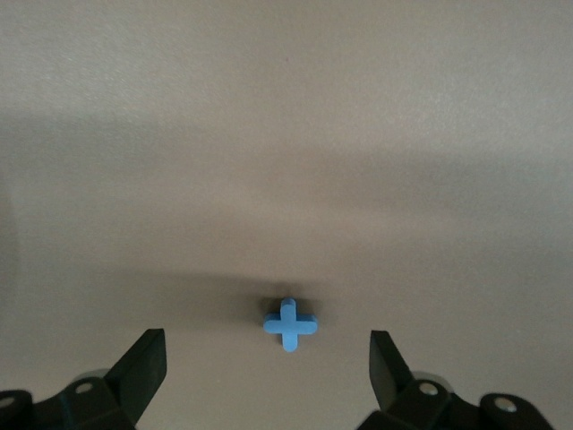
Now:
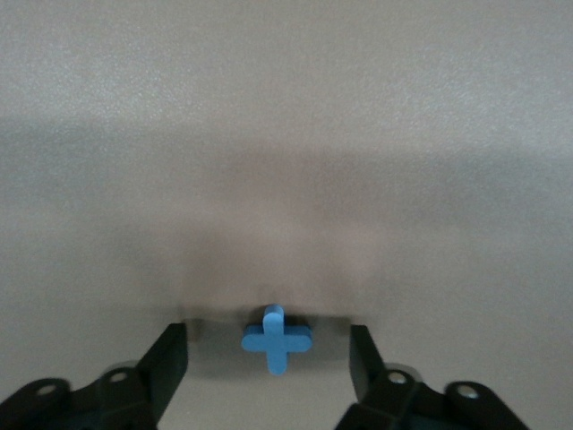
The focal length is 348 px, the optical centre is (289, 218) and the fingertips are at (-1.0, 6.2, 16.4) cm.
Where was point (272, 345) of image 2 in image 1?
[286, 329]
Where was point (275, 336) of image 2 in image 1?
[289, 322]
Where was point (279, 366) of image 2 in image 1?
[292, 345]
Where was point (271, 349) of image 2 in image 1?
[285, 332]
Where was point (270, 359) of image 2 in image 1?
[285, 339]
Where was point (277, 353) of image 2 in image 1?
[290, 335]
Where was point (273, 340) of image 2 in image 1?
[287, 325]
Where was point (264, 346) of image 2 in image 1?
[280, 329]
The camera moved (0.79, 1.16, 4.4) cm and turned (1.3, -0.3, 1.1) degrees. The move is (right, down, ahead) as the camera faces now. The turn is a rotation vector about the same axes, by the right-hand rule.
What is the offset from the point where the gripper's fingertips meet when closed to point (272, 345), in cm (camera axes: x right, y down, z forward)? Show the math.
Match in image 1: (286, 329)
Lens distortion: small
Without the rotation = (286, 329) rotated by (-1.3, 0.3, -1.1) degrees = (290, 338)
Shift in x = 290 − 272 = 18 px
Pixels from centre = 290 − 289 = 1 px
Depth = (focal length × move right − pixels from centre × move ahead) ÷ shift = (348 × 0.79 − 1 × 4.4) ÷ 18 = (274.92 − 4.4) ÷ 18 = 270.52 ÷ 18 = 15.0 cm
Right of the camera = (x − centre x) × depth ÷ focal length = (272 − 289) × 15.0 ÷ 348 = -0.7 cm
Down from the camera = (y − centre y) × depth ÷ focal length = (345 − 218) × 15.0 ÷ 348 = 5.5 cm
From the fingertips = (right, down, depth) − fingertips = (-0.7, 5.5, 15.0) − (-1.0, 6.2, 16.4) = (0.3, -0.7, -1.4) cm
Is that point where the fingertips would close? yes
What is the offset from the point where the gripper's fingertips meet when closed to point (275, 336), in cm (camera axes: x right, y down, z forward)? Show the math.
Match in image 1: (289, 322)
Lens distortion: small
Without the rotation = (289, 322) rotated by (-1.3, 0.3, -1.1) degrees = (293, 331)
Shift in x = 293 − 275 = 18 px
Pixels from centre = 293 − 289 = 4 px
Depth = (focal length × move right − pixels from centre × move ahead) ÷ shift = (348 × 0.79 − 4 × 4.4) ÷ 18 = (274.92 − 17.6) ÷ 18 = 257.32 ÷ 18 = 14.3 cm
Right of the camera = (x − centre x) × depth ÷ focal length = (275 − 289) × 14.3 ÷ 348 = -0.6 cm
Down from the camera = (y − centre y) × depth ÷ focal length = (336 − 218) × 14.3 ÷ 348 = 4.8 cm
From the fingertips = (right, down, depth) − fingertips = (-0.6, 4.8, 14.3) − (-1.0, 6.2, 16.4) = (0.4, -1.4, -2.1) cm
Is that point where the fingertips would close? maybe
